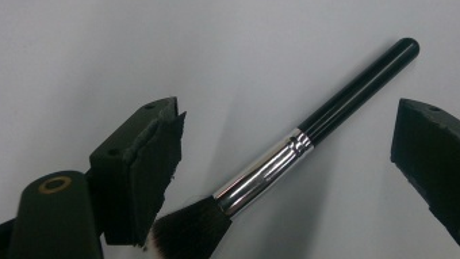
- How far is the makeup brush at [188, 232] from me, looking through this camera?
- 11.3 centimeters.
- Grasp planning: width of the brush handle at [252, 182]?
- 1.1 centimeters.
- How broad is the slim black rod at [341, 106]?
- 1.1 centimeters.
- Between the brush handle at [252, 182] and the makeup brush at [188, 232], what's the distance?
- 3.1 centimeters.
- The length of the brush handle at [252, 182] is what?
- 11.8 centimeters.
